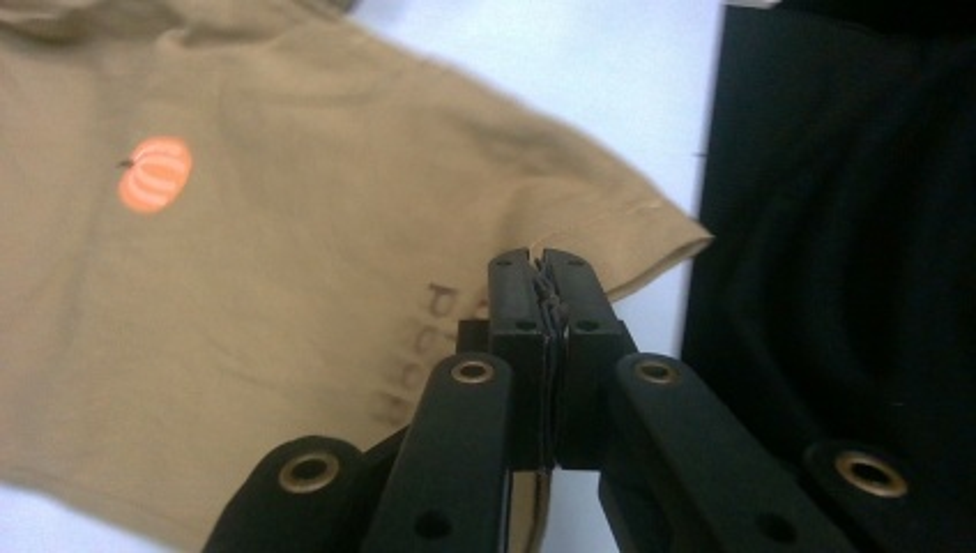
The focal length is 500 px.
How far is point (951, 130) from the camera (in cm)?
19.1
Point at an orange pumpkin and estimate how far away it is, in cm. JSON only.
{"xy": [153, 173], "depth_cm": 18.1}
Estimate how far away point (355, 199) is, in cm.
17.3
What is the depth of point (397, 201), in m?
0.173
